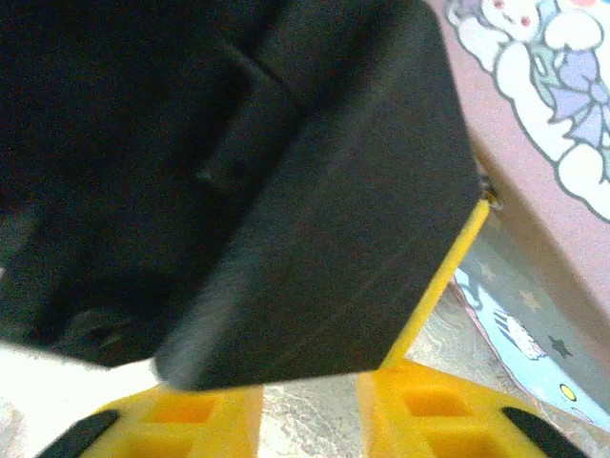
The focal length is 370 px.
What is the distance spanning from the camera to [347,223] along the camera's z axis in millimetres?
51

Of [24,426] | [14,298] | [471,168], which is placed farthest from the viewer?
[24,426]

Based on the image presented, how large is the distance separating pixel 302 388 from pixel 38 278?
114mm

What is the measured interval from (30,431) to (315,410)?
4.10 inches

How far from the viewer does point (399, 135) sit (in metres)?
0.051

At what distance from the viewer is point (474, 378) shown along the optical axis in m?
0.138

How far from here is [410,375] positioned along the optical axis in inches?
2.98

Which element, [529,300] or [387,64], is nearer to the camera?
[387,64]

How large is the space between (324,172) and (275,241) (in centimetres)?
1.1

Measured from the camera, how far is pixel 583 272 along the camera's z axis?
0.472ft

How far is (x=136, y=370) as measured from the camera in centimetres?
13.8

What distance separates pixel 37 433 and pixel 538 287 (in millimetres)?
195

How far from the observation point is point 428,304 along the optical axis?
0.069m

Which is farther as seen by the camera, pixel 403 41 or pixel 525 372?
pixel 525 372

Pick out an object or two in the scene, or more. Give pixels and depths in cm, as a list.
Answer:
- big black housing (286,191): 4.7 cm

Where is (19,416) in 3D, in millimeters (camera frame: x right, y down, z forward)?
(-105, 68, 135)

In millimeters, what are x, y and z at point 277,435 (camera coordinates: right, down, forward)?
(-10, 75, 134)

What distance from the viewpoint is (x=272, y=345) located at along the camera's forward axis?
0.050 m
